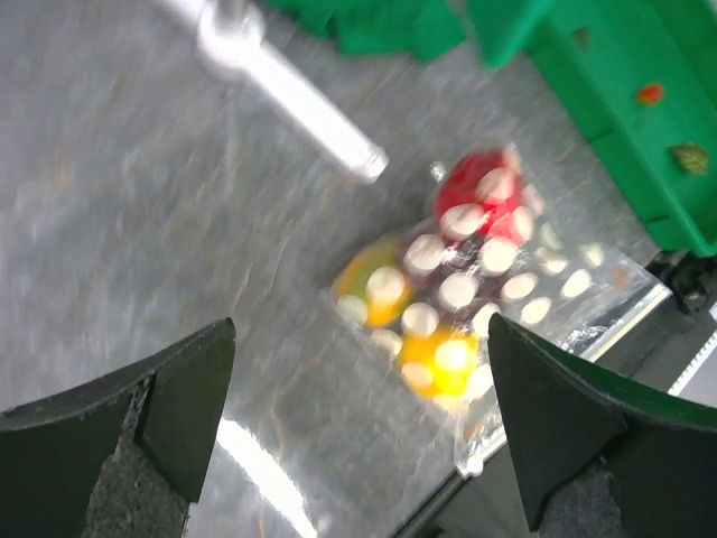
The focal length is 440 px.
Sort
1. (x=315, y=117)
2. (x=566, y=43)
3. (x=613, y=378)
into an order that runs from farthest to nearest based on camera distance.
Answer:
(x=566, y=43), (x=315, y=117), (x=613, y=378)

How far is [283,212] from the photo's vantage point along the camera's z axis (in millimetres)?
419

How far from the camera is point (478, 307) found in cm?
35.9

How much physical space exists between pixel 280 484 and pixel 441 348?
193 mm

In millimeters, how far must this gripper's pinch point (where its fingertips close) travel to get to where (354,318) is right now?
233

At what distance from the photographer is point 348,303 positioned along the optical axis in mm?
376

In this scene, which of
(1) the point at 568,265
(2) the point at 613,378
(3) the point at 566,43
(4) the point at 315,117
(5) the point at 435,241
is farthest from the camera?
(3) the point at 566,43

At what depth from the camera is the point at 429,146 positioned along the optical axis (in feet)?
1.550

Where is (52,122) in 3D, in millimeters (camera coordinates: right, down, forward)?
(-264, -125, 366)

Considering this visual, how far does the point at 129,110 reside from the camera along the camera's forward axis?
0.385 m

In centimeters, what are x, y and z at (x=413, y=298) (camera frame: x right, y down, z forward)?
(4.0, 2.2, 35.9)

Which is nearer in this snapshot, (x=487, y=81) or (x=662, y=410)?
(x=662, y=410)

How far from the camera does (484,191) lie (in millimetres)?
350

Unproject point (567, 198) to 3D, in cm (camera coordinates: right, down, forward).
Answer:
(24.2, -8.6, 52.2)

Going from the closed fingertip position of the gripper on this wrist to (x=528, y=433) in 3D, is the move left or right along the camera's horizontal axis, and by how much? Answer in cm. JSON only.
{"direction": "right", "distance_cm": 4.4}

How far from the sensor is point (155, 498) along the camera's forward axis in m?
0.094

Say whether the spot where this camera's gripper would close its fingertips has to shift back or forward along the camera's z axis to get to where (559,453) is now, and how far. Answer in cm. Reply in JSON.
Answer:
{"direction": "back", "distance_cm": 5.5}

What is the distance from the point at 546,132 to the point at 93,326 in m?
0.515

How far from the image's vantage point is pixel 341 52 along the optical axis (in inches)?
17.74

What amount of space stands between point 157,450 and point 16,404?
0.344 meters

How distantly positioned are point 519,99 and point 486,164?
0.659 ft

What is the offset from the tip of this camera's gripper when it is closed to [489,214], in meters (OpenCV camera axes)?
(0.099, -0.063, 0.196)

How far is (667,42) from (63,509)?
0.783m

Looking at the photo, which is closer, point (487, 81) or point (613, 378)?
point (613, 378)

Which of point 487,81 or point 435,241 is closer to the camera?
point 435,241

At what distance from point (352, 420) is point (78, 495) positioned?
36.8 centimetres

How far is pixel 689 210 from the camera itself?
0.579 metres
